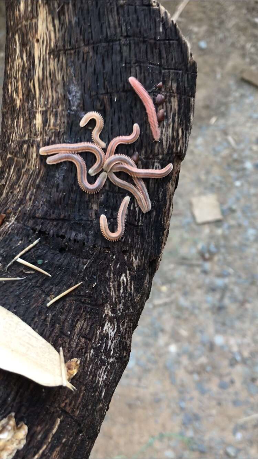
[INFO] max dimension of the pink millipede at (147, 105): 1.0in
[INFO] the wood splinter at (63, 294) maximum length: 0.7in
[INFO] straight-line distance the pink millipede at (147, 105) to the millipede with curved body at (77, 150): 1.3in
